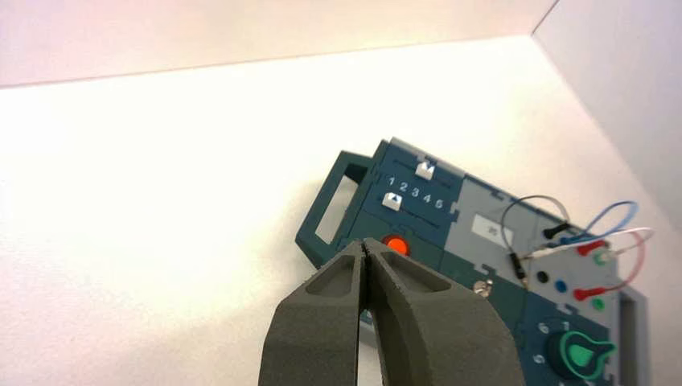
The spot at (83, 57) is 41 millimeters above the table.
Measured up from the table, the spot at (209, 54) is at 25 millimeters.
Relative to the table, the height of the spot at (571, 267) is 87 millimeters.
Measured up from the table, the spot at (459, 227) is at 86 millimeters.
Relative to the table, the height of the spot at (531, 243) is 86 millimeters.
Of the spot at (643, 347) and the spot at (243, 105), the spot at (643, 347) is higher.
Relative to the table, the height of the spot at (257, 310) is 0 millimeters.
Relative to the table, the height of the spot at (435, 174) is 87 millimeters.
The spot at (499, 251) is 85 millimeters above the table.
